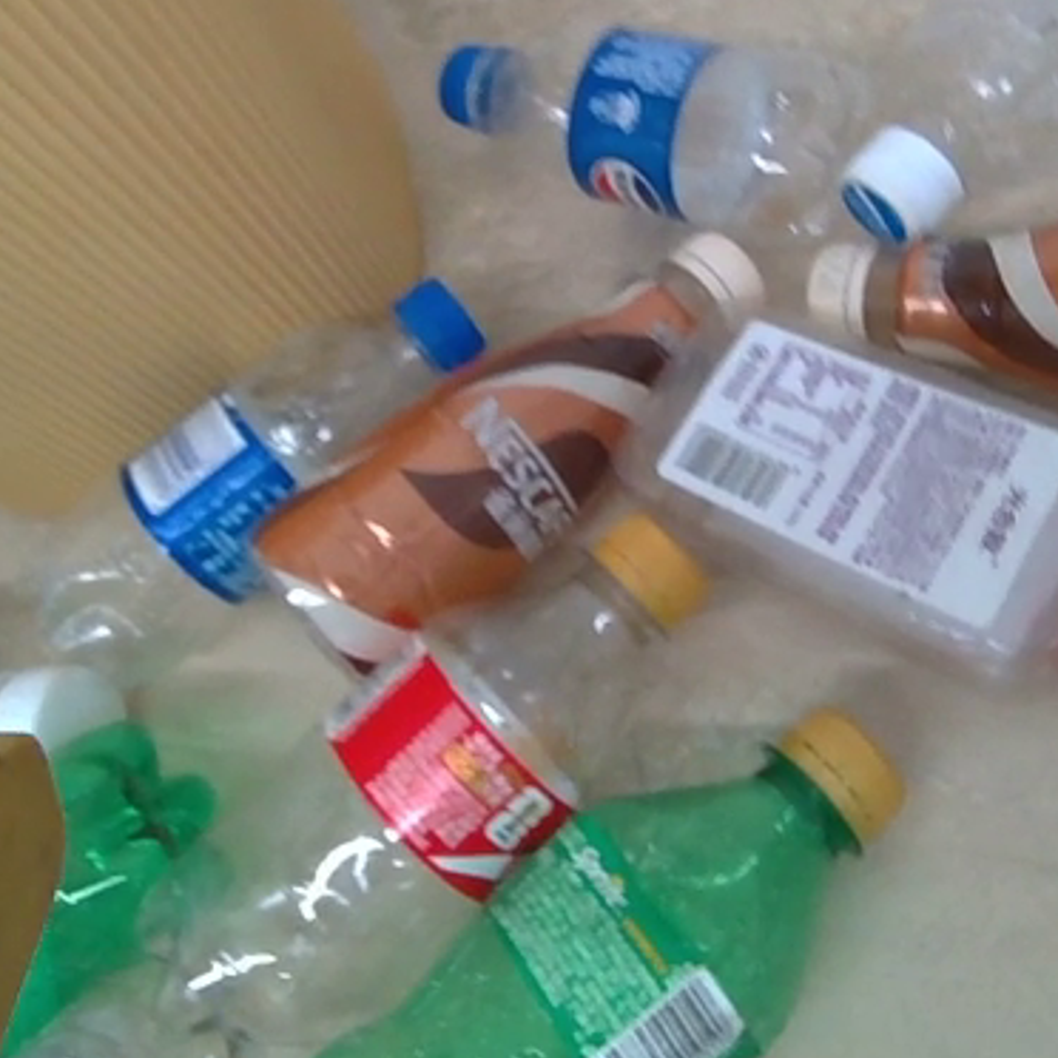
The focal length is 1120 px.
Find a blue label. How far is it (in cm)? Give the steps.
Location: (641, 75)
Opposite edges: (619, 204), (652, 36)
Span in pixels = √((652 − 619)² + (204 − 36)²) = 171 px
Physical span ≈ 5.3 cm
Distance = focal length × physical span ÷ span in pixels = 1120 × 5.3 ÷ 171 = 34.7 cm
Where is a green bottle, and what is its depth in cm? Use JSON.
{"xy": [647, 948], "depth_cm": 22.6}
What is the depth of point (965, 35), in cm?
31.5
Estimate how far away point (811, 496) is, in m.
0.278
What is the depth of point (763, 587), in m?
0.312
